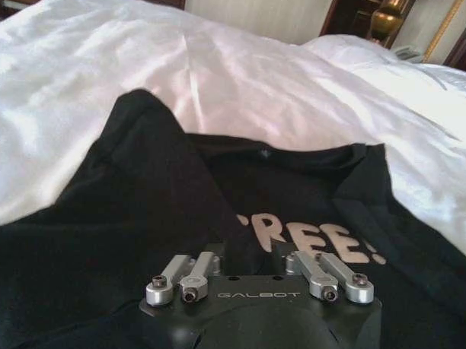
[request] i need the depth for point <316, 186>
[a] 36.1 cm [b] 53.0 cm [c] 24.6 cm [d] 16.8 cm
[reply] [a] 36.1 cm
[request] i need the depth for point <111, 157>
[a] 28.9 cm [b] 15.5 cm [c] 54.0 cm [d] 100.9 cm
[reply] [a] 28.9 cm
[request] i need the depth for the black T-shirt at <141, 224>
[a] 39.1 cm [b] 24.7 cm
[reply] [b] 24.7 cm
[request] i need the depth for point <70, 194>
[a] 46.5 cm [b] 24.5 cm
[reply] [b] 24.5 cm
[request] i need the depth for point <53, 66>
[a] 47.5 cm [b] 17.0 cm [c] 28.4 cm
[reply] [a] 47.5 cm
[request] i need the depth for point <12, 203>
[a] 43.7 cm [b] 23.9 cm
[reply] [b] 23.9 cm
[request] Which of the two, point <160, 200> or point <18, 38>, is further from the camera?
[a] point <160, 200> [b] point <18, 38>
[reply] [b] point <18, 38>
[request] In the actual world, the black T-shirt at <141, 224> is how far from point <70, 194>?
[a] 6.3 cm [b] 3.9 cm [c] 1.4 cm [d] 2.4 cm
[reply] [a] 6.3 cm
